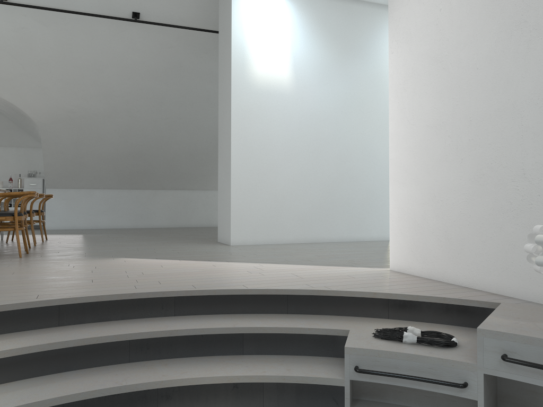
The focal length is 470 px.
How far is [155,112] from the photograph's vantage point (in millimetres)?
9301

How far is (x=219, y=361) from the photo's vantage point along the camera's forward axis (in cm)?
281

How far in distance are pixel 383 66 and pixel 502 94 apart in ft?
15.5

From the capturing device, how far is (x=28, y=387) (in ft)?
7.92

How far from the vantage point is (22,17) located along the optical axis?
7.21m

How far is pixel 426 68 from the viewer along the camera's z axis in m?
3.80

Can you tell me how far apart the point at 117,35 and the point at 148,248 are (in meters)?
3.84

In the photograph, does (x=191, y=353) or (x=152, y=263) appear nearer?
(x=191, y=353)

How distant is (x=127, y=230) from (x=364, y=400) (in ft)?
27.0

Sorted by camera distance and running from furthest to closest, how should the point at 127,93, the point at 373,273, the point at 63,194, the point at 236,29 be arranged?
the point at 63,194
the point at 127,93
the point at 236,29
the point at 373,273

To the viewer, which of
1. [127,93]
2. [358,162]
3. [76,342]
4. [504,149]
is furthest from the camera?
[127,93]

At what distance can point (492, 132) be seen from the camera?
3.17m

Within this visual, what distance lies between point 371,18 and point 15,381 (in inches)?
275

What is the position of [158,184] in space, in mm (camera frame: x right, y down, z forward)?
(-2673, -124, 11096)

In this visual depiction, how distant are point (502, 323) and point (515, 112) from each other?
1391 millimetres

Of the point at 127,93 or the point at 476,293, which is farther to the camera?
the point at 127,93

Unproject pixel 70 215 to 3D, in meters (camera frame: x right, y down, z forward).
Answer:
(-4.51, 0.58, 10.54)

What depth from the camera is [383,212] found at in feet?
24.8

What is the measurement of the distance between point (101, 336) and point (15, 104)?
23.5 ft

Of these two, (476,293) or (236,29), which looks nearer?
(476,293)

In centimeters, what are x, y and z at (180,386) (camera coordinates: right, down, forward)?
(-49, 106, 253)

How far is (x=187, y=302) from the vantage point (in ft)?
10.6

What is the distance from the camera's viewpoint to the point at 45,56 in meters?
7.82
